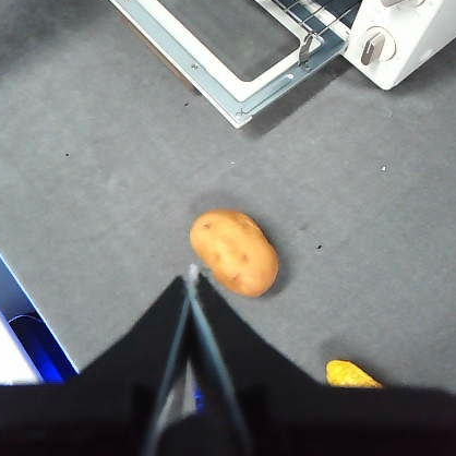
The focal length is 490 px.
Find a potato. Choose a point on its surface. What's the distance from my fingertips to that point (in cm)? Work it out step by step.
Where the fingertips would meet: at (195, 310), depth ≈ 12.3 cm
Potato: at (228, 240), depth ≈ 44.1 cm
Ahead = object depth − fingertip depth = 44.1 − 12.3 = 31.8 cm
Right of the fingertips ≈ 3.2 cm
Down from the fingertips ≈ 1.4 cm
Total distance = √(ahead² + right² + down²) = √(31.8² + 3.2² + 1.4²) = 32.0 cm
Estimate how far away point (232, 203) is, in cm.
51.1
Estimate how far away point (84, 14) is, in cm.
60.5
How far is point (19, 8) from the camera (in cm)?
60.7
